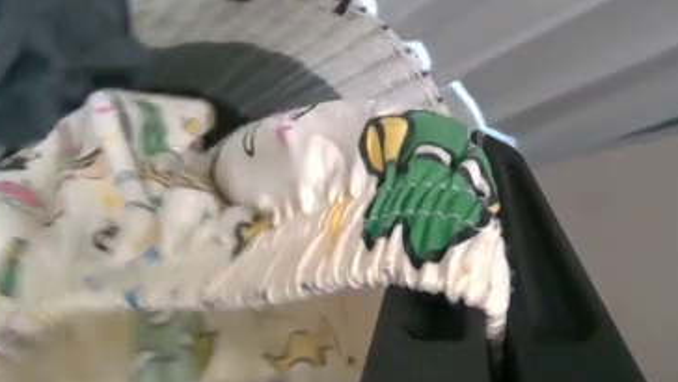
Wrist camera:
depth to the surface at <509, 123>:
159.9 cm.
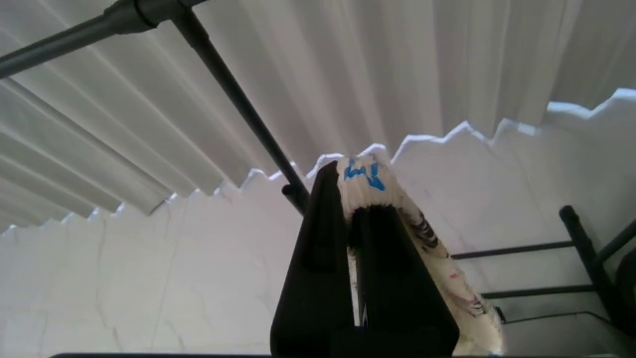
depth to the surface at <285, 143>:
142.1 cm.
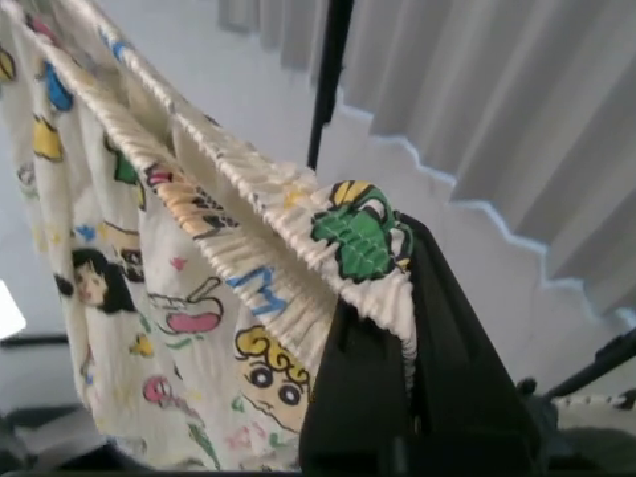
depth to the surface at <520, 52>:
111.7 cm.
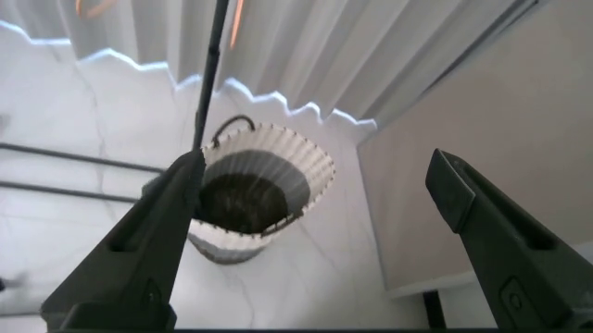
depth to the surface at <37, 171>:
103.6 cm.
